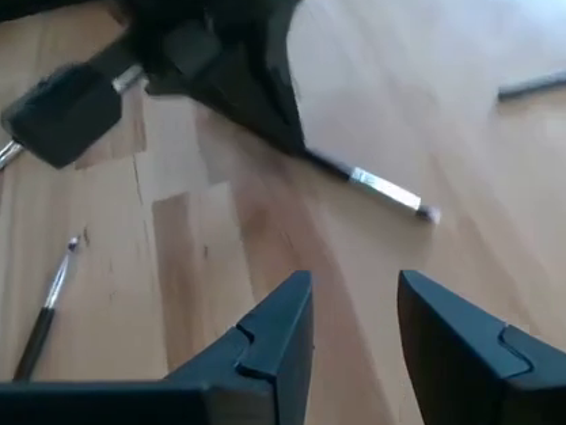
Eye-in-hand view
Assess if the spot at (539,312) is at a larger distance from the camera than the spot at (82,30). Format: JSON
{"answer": false}
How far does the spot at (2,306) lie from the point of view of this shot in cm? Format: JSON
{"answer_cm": 23.1}
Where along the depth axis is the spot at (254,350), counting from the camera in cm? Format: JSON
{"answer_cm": 6.6}
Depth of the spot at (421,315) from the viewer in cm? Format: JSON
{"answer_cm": 8.6}
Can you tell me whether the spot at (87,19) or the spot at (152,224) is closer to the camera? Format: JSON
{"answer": "spot at (152,224)"}
